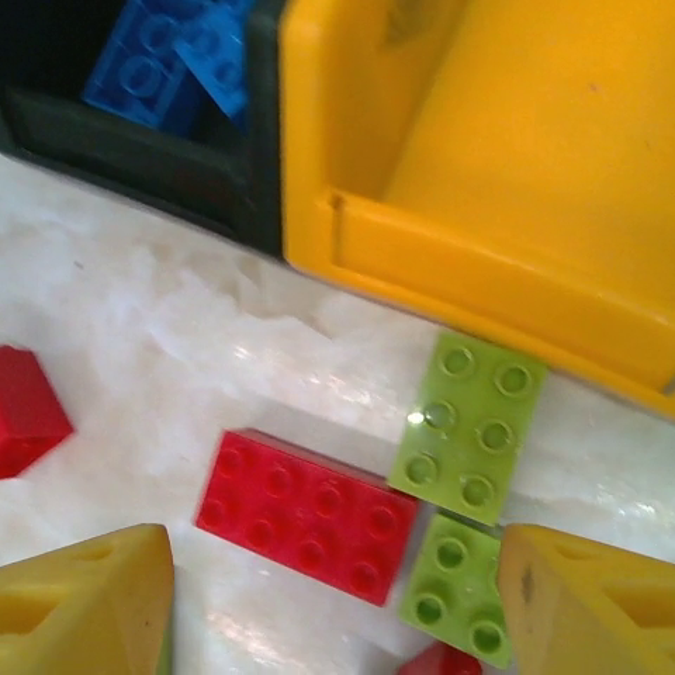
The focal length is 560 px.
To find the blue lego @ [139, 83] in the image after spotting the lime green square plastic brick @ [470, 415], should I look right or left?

left

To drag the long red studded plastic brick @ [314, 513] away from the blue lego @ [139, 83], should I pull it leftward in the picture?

no

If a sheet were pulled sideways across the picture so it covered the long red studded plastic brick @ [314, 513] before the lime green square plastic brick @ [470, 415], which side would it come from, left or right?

left

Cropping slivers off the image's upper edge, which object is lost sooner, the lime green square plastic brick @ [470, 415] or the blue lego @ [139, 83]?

the blue lego

